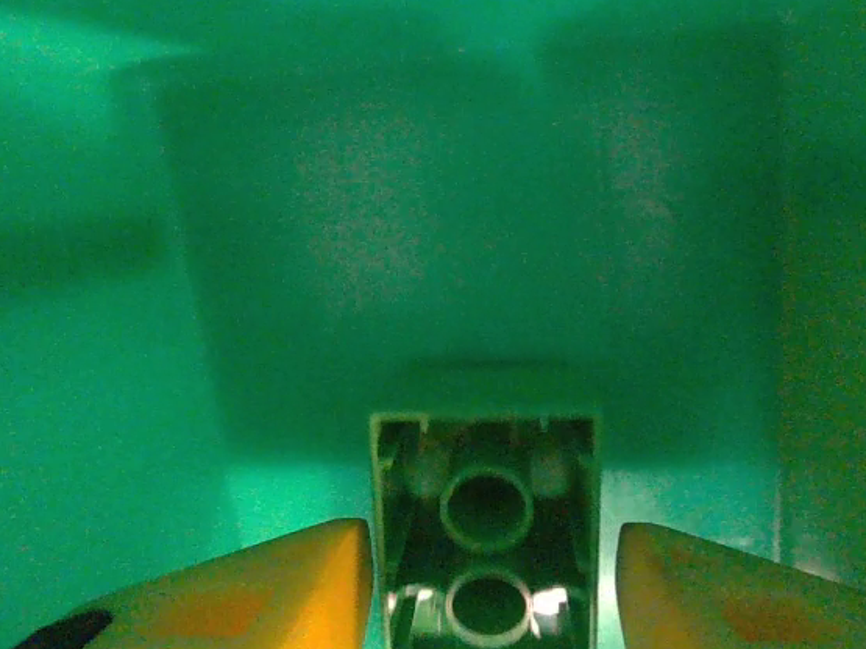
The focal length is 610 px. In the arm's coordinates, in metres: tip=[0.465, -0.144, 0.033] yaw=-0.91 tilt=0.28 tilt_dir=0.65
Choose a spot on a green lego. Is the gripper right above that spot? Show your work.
Green lego: pixel (484, 496)
Going straight down, the gripper lands at: (491, 554)
Error right in the picture ≈ -0.001 m
Error up in the picture ≈ 0.011 m
Picture right, in the arm's axes = (cos(yaw), sin(yaw)) = (cos(-0.91), sin(-0.91)) = (0.614, -0.790)
Picture up, in the arm's axes = (-sin(yaw), cos(yaw)) = (0.790, 0.614)
Move = error right × picture right + error up × picture up = -0.001 × (0.614, -0.790) + 0.011 × (0.790, 0.614) = (0.008, 0.008) m
New position = tip + move = (0.465, -0.144) + (0.008, 0.008) = (0.473, -0.136) m
Length of the move = √(0.008² + 0.008²) = 0.011 m
Lined up (within 0.02 m)? 0.011 < 0.02, so yes
